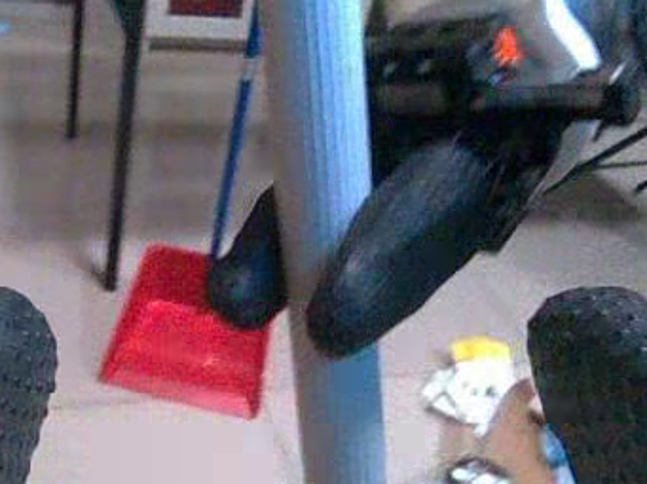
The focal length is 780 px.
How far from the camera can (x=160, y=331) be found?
3.921 feet

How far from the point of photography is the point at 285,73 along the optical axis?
0.516 feet

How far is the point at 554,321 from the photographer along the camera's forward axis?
0.325ft

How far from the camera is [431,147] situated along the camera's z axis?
0.183 metres

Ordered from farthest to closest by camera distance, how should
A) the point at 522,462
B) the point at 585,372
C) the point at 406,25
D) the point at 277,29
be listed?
the point at 522,462
the point at 406,25
the point at 277,29
the point at 585,372

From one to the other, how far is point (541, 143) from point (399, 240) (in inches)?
1.91

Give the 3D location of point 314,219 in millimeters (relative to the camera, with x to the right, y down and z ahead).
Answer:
(-3, -5, 166)

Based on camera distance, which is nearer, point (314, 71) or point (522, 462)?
point (314, 71)

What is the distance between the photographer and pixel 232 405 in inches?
44.04

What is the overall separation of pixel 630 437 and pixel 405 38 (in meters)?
0.142

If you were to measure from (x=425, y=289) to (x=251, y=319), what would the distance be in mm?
38

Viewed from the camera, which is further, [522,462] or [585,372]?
[522,462]

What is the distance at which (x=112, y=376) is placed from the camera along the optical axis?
1.091 m

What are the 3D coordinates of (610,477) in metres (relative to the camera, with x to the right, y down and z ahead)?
(0.032, 0.026, 0.090)

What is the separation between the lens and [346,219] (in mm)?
167

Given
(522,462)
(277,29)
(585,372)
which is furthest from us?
(522,462)

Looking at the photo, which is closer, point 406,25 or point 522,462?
point 406,25

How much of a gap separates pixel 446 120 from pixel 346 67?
0.042 m

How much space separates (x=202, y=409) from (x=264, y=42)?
39.32 inches

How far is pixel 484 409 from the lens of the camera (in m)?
1.248

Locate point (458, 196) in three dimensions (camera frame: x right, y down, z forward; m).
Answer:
(0.029, -0.010, 0.174)

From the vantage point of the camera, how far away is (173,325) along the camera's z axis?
1.215m

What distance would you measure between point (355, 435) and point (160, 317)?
1074 mm
